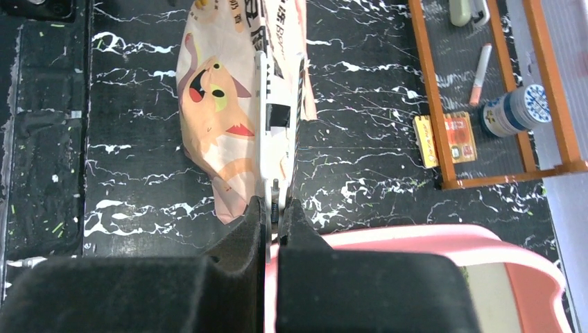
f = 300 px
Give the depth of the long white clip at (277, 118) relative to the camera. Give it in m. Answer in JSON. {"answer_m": 0.244}
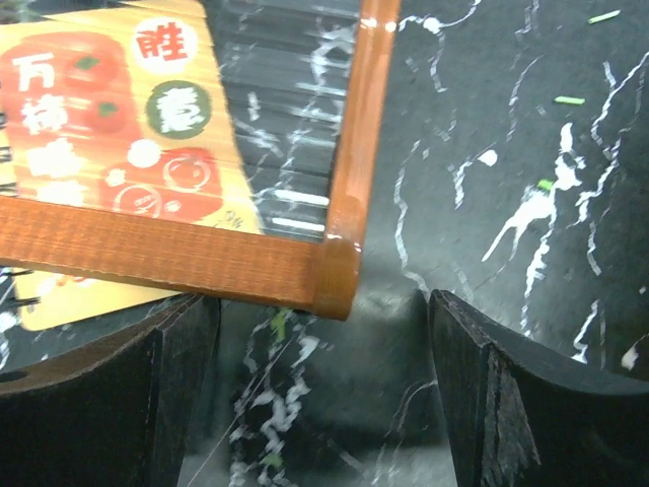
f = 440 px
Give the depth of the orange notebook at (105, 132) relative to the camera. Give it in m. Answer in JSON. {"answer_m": 0.158}
